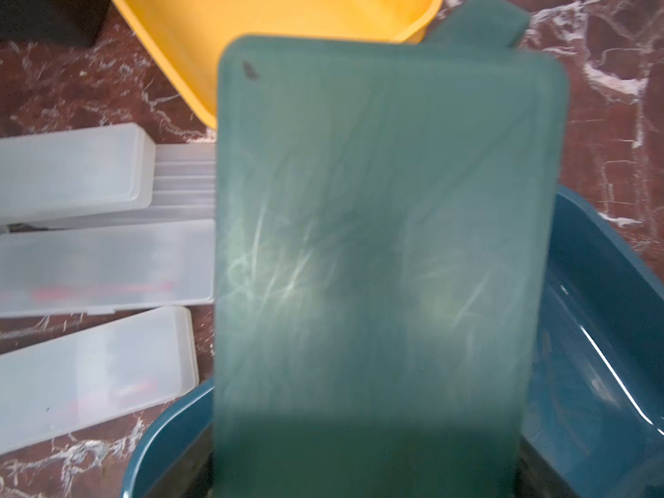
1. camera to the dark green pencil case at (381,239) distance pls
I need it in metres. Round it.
Roughly 0.06 metres
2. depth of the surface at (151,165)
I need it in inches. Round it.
Roughly 12 inches
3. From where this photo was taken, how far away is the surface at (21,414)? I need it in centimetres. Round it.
Roughly 26 centimetres
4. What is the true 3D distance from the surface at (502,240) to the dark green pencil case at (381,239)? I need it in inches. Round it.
Roughly 1 inch
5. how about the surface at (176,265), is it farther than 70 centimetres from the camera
No
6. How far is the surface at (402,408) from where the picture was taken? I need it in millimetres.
Roughly 67 millimetres
